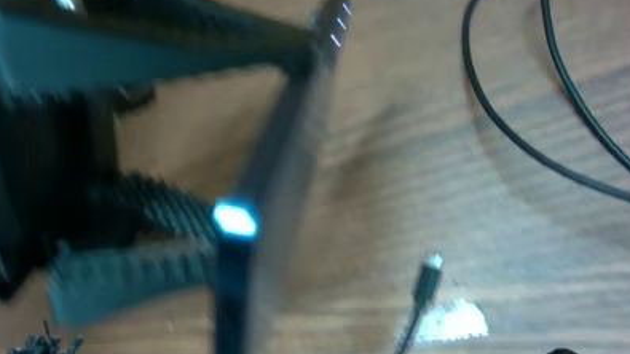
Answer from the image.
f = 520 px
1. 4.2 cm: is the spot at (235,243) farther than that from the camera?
Yes.
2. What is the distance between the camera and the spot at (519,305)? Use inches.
11.1 in.
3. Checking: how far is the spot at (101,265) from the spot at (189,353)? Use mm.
171 mm.
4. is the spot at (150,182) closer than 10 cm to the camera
No.
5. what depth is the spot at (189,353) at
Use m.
0.326 m.
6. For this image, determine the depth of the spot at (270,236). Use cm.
10.8 cm.
